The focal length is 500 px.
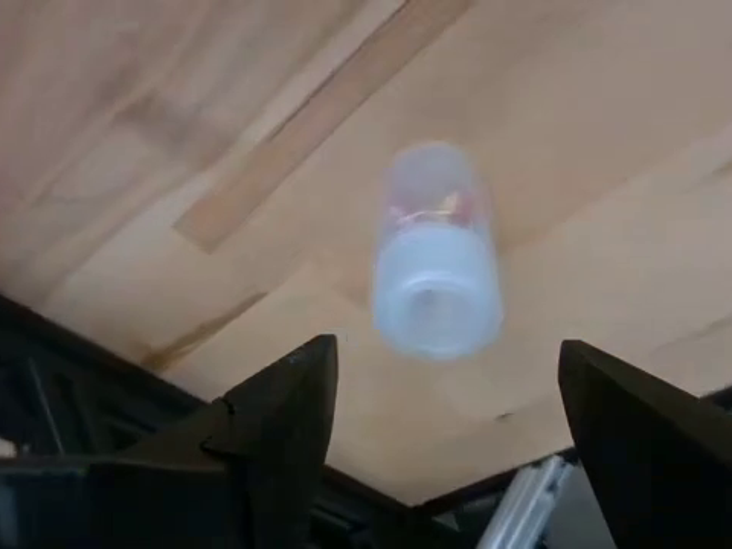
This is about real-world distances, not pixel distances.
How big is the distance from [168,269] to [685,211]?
19.5cm

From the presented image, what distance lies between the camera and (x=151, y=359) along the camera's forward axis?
230mm

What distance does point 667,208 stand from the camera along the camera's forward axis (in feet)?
0.562

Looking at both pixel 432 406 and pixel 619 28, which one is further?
pixel 432 406

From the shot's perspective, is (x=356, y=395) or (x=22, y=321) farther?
(x=356, y=395)

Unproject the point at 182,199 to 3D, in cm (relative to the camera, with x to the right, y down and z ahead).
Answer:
(-6.2, -2.6, 17.4)

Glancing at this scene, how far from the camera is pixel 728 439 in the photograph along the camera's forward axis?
59 mm

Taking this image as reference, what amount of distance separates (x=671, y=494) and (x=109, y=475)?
0.070 metres

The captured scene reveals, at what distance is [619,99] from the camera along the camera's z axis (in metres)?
0.146

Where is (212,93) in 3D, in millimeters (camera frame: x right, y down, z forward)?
(-45, -53, 149)

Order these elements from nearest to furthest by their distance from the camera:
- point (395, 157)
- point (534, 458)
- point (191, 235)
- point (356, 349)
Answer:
point (395, 157) < point (191, 235) < point (356, 349) < point (534, 458)

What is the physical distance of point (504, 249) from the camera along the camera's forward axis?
18.5 centimetres

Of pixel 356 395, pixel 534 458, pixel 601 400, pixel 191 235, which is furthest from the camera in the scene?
pixel 534 458

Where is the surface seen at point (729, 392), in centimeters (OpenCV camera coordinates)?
(19.4, 6.3, 24.4)

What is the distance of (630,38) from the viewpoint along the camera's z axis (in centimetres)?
13.4

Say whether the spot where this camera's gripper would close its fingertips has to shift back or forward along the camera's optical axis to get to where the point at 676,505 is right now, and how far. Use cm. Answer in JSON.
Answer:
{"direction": "back", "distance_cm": 4.3}

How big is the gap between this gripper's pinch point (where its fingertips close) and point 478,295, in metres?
0.018

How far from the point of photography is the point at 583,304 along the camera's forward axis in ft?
0.669

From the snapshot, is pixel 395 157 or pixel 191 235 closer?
pixel 395 157

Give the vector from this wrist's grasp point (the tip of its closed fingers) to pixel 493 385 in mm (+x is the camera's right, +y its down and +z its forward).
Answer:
(44, 35, 135)

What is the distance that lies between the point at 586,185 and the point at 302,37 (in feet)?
0.341

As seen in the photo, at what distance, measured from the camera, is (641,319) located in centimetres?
21.0

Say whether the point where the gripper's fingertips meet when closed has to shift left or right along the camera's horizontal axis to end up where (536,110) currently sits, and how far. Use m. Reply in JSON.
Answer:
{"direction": "right", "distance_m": 0.033}

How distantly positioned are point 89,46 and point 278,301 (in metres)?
0.105

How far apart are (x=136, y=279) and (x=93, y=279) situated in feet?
0.053

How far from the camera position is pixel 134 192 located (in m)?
0.173

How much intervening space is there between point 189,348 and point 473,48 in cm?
16.9
